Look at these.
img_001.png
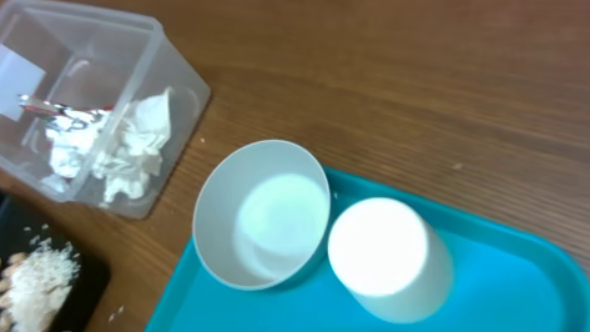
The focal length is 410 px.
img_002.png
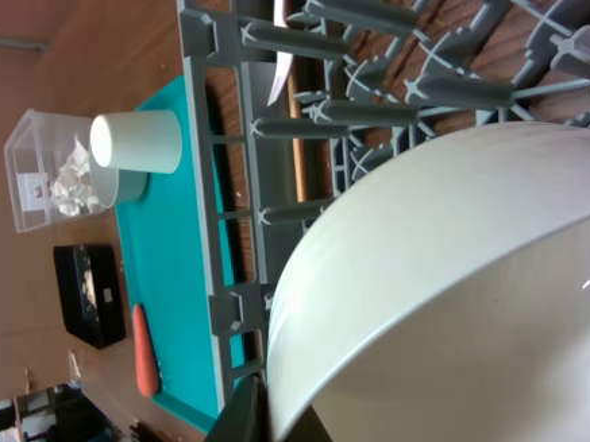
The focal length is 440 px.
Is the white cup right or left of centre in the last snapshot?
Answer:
Left
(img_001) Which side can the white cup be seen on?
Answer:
Right
